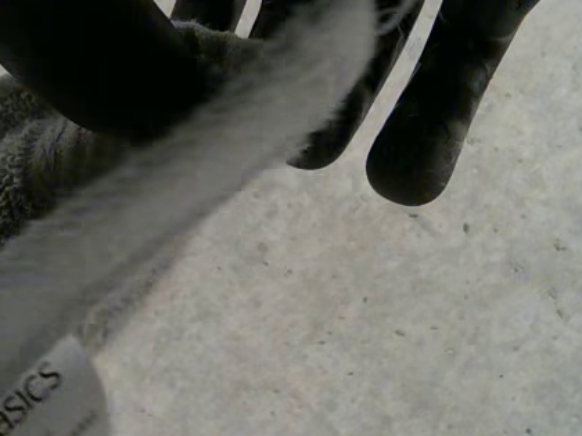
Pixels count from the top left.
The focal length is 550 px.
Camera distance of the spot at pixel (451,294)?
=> Maybe 69.4 cm.
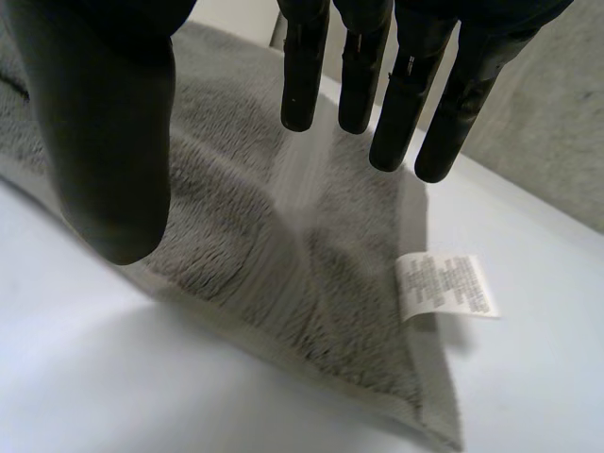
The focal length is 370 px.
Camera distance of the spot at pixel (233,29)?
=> Maybe 83.3 cm.
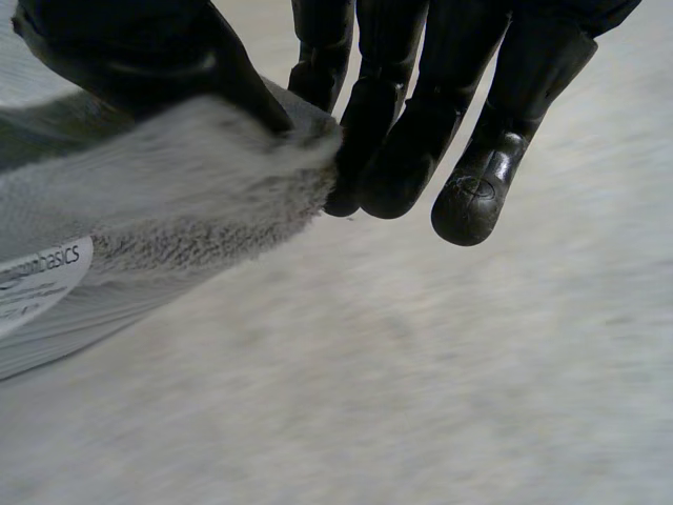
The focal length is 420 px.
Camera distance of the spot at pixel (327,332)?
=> Maybe 56.6 cm.
